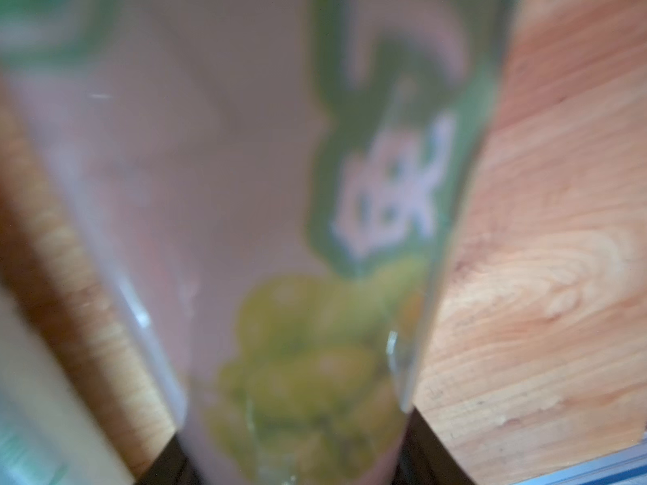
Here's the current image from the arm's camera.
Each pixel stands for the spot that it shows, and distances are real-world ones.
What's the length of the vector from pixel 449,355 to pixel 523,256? Just about 0.050 m.
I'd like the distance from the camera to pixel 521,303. Looks like 0.112 m.
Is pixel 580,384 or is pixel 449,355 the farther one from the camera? It would be pixel 580,384.
